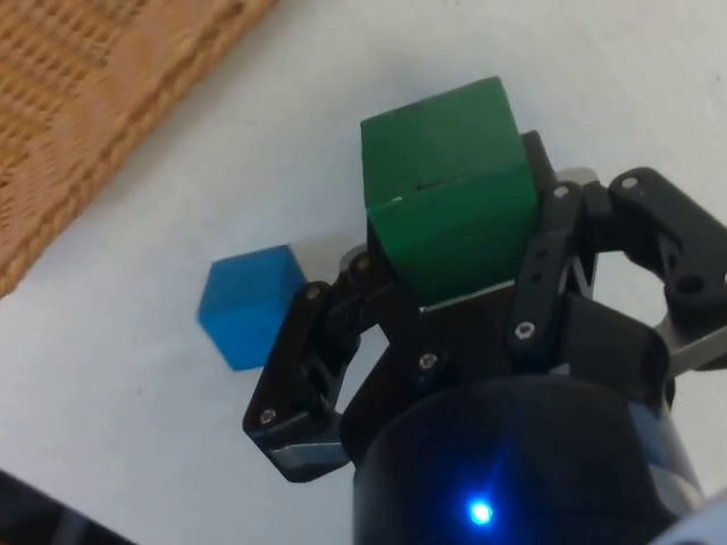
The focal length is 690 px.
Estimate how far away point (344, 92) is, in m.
0.34
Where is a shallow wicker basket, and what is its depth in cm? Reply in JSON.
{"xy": [94, 70], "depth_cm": 32.1}
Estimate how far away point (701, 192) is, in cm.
37.8
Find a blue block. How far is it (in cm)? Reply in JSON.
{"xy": [251, 288], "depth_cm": 38.5}
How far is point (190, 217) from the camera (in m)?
0.40
